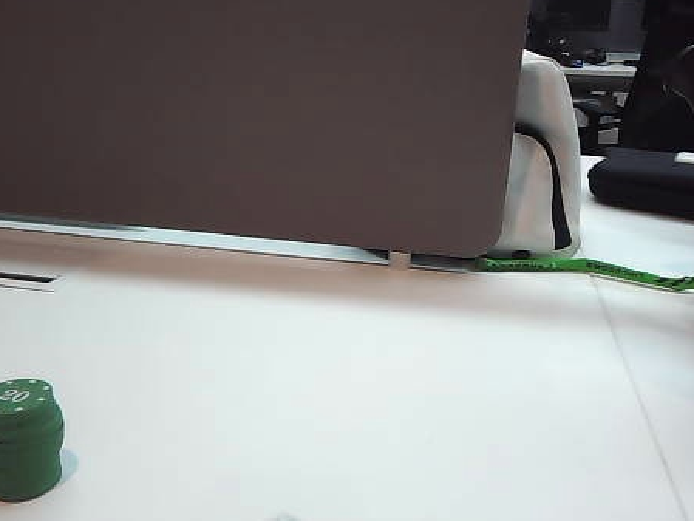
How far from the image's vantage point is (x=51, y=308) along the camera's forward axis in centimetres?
62.0

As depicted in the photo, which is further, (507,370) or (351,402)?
(507,370)

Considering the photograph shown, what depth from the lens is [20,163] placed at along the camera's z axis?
774 mm

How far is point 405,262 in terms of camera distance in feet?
2.443

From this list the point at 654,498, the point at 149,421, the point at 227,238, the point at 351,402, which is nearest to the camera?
the point at 654,498

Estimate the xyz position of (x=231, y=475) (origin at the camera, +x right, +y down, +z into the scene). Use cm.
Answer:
(-6.8, 12.5, 41.1)

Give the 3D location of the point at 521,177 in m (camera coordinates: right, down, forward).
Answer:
(0.186, -0.089, 0.746)

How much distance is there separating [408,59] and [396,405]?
0.338m

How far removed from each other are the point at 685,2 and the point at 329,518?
285.1cm

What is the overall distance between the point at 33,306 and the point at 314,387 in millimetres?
282

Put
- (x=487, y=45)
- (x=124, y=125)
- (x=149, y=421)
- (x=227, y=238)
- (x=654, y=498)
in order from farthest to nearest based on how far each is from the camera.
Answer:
1. (x=227, y=238)
2. (x=124, y=125)
3. (x=487, y=45)
4. (x=149, y=421)
5. (x=654, y=498)

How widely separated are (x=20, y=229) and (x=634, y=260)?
2.316 feet

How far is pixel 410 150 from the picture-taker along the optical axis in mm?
692

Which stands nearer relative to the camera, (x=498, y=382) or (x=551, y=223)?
(x=498, y=382)

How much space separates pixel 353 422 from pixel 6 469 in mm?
206

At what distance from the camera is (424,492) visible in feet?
1.326

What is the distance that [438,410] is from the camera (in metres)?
0.485

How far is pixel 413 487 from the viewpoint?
0.407 m

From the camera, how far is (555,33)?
3610 millimetres

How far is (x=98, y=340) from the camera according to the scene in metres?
0.565

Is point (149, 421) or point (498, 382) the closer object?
point (149, 421)

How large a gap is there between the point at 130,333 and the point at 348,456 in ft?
0.793

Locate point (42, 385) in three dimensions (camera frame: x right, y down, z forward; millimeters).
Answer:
(-169, 70, 393)
